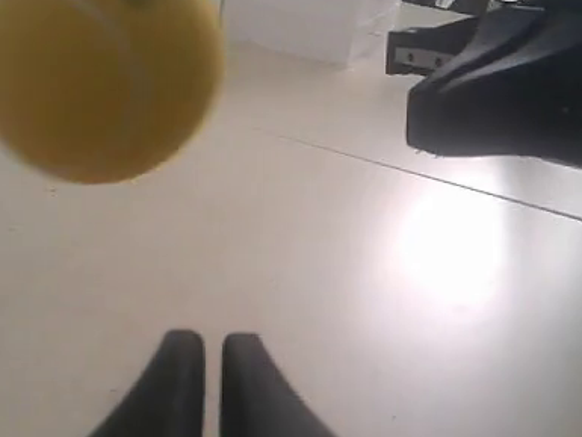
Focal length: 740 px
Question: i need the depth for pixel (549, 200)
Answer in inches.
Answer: Approximately 31 inches

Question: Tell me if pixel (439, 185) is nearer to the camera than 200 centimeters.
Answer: Yes

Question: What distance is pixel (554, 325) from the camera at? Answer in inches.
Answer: Approximately 22 inches

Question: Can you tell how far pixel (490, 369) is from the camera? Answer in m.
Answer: Approximately 0.50 meters

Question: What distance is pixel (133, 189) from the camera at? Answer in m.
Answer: Approximately 0.66 meters

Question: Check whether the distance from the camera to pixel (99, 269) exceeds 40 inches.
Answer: No

